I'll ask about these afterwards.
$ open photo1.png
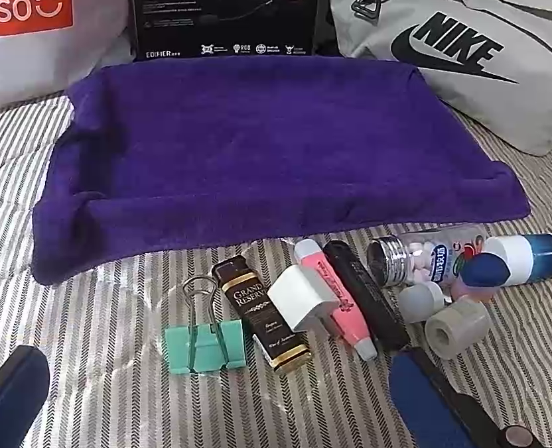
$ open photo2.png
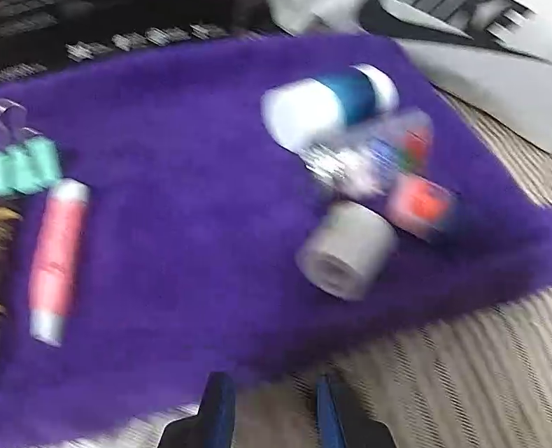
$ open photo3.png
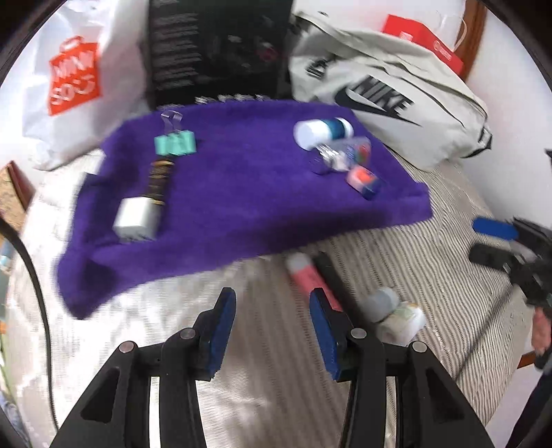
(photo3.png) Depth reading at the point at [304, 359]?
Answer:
Roughly 129 mm.
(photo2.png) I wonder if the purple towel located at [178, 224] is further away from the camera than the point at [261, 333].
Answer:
Yes.
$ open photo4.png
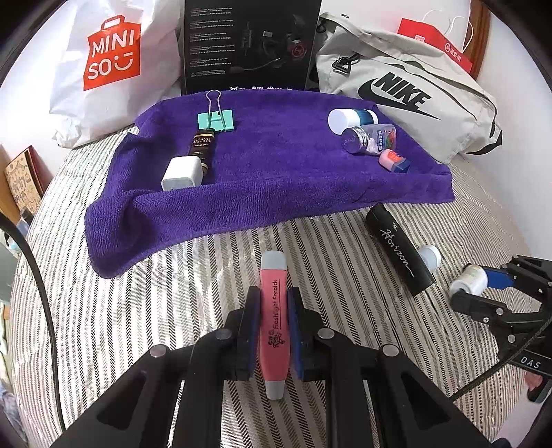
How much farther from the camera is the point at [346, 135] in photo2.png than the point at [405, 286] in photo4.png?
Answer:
73 mm.
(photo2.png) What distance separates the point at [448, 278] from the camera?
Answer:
Roughly 160 mm.
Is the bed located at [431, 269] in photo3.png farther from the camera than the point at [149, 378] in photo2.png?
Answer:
Yes.
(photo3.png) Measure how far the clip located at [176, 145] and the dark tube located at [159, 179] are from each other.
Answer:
Roughly 55 mm.
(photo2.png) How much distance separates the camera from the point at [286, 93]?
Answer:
Roughly 231 mm.
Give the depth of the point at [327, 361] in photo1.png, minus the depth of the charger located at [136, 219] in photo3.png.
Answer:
84 mm.
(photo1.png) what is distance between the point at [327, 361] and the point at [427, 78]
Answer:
Roughly 338 mm.
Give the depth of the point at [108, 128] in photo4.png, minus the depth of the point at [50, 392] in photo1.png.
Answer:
31 mm.
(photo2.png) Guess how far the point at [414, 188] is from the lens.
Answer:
Roughly 213 mm.
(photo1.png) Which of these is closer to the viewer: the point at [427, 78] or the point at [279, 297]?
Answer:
The point at [279, 297].
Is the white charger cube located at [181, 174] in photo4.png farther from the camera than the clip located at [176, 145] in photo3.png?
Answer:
No.
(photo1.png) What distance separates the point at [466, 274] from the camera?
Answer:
Roughly 237 mm.
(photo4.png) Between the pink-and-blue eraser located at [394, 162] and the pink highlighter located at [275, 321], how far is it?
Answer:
Roughly 212 mm.
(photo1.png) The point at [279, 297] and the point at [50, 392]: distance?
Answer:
Roughly 140 mm.
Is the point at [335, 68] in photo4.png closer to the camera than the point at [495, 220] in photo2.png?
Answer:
No.
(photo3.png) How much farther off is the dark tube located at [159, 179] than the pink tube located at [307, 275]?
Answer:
Roughly 27 mm.
